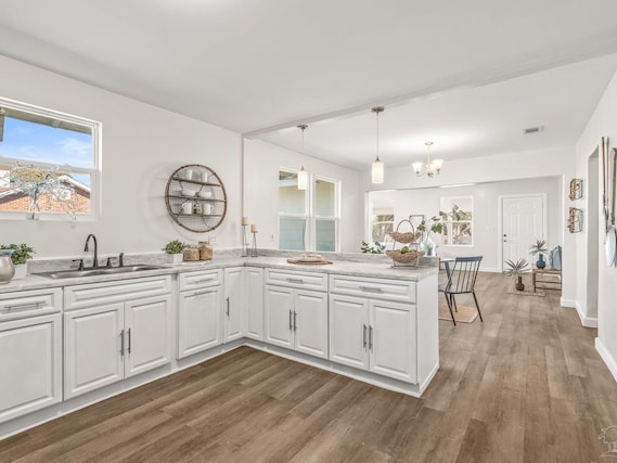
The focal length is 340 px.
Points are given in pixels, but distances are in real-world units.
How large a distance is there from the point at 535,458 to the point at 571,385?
3.87ft

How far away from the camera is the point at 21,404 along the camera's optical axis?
209 cm

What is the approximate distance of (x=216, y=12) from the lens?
2.02 metres

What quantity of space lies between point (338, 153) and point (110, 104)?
3.49 meters

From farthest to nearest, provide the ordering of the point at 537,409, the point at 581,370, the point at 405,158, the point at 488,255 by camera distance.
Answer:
the point at 488,255 > the point at 405,158 > the point at 581,370 > the point at 537,409

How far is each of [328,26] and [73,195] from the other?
8.24ft

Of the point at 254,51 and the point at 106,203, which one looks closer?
the point at 254,51

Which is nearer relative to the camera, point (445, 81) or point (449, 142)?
point (445, 81)

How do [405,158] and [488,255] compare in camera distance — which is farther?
[488,255]

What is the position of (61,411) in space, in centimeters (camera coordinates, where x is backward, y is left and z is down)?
(-230, 166, 121)

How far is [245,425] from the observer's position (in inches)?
85.2

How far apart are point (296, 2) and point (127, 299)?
7.75 feet

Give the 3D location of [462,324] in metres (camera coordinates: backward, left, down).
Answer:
(-4.25, -1.94, 1.18)

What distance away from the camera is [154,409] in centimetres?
236

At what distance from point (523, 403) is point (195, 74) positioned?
3.53 m

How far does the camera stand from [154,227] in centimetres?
350

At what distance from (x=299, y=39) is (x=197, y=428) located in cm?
262

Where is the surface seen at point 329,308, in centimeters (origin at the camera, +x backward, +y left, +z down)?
(-296, -18, 67)

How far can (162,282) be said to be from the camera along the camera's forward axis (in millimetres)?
2862

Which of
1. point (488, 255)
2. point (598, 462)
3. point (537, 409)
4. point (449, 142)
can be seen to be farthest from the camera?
point (488, 255)

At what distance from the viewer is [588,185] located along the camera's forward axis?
3.99 m

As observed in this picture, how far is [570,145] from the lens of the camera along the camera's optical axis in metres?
5.08

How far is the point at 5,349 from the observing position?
6.65 feet
